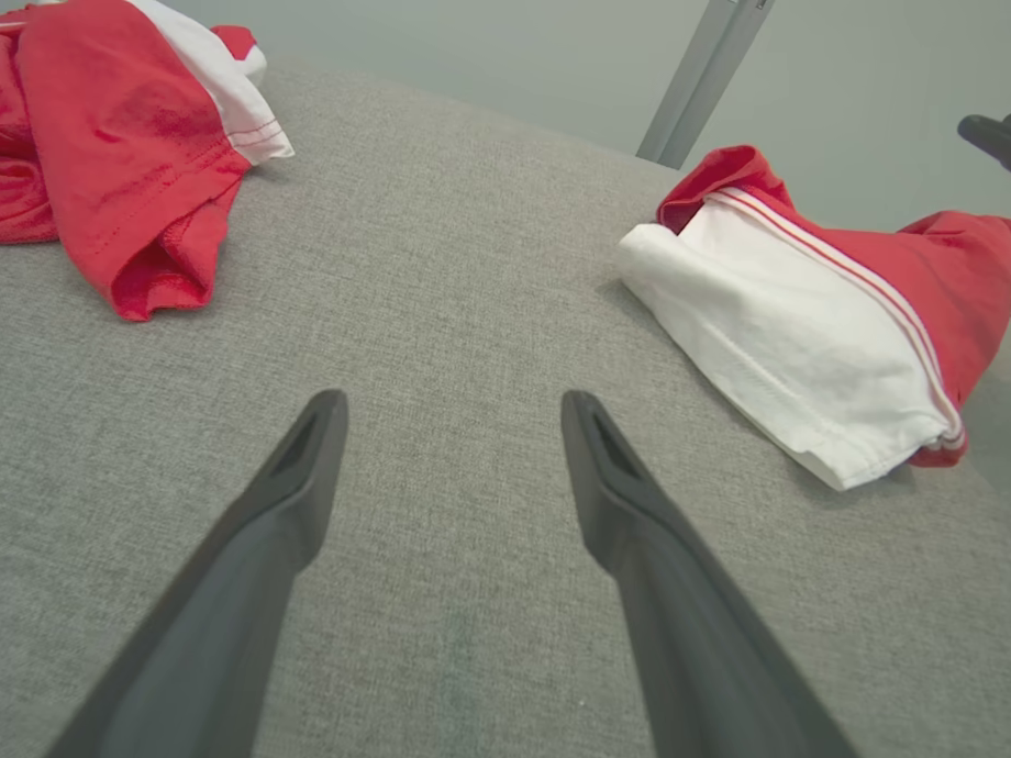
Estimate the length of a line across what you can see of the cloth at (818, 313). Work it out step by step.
Real size ~ 17.1 cm
Edge pixels: (623, 240), (980, 375)
Apparent size = sqrt((980 - 623)**2 + (375 - 240)**2) = 382 px
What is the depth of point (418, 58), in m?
0.680
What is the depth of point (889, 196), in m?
0.710
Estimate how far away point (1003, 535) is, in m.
0.207
